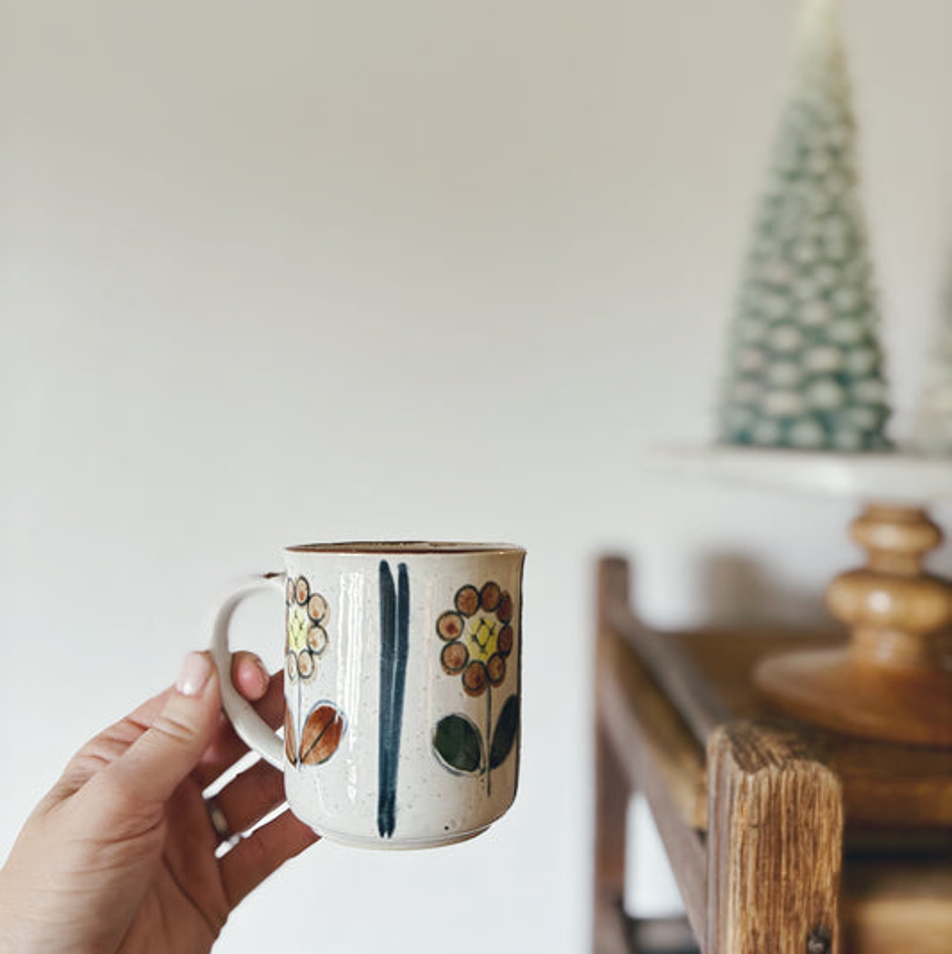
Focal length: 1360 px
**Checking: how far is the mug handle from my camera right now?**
46.6cm.

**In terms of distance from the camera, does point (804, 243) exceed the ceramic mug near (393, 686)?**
Yes.

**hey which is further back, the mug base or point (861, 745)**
Point (861, 745).

